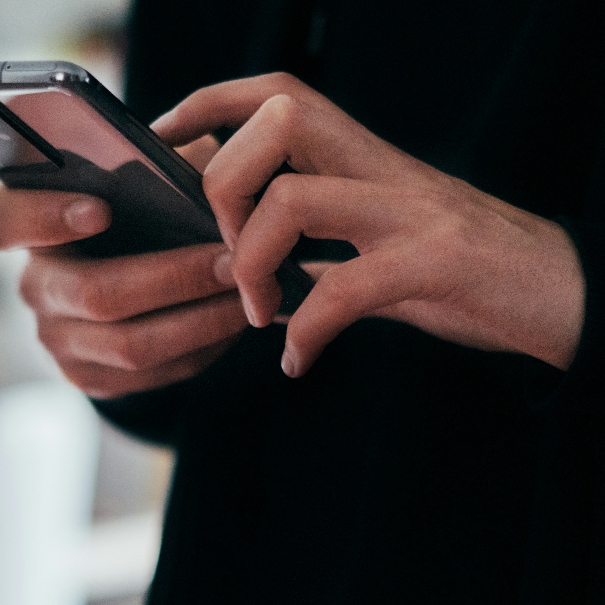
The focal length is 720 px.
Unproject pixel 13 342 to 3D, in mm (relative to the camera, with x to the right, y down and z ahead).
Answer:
(-1091, 152, 2798)

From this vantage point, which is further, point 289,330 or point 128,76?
point 128,76

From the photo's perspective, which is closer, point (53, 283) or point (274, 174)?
point (274, 174)

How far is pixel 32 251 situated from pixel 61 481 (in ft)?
3.66

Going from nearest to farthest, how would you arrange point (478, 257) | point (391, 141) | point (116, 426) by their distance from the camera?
point (478, 257) → point (391, 141) → point (116, 426)

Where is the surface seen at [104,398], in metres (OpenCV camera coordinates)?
(-0.17, 0.08, 0.62)

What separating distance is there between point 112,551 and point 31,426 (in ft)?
1.21

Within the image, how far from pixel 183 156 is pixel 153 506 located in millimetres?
1375

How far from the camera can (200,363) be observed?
544mm

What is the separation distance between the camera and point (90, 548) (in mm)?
1414

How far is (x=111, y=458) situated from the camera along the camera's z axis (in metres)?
1.68

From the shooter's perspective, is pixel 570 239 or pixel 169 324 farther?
pixel 169 324

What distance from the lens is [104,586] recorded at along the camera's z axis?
1.38 metres

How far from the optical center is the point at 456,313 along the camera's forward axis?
42 cm

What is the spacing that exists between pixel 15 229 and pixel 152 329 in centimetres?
10

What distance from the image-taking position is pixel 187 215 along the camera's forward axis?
1.35 feet

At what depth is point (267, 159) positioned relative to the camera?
1.13 ft

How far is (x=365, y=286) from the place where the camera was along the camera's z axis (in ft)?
1.09

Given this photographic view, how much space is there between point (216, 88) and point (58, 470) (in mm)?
1305

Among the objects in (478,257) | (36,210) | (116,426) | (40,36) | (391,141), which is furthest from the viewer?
(40,36)

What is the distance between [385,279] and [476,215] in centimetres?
5

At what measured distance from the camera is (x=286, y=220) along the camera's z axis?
0.33m

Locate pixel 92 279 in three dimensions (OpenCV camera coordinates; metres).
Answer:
(-0.13, -0.01, 0.46)
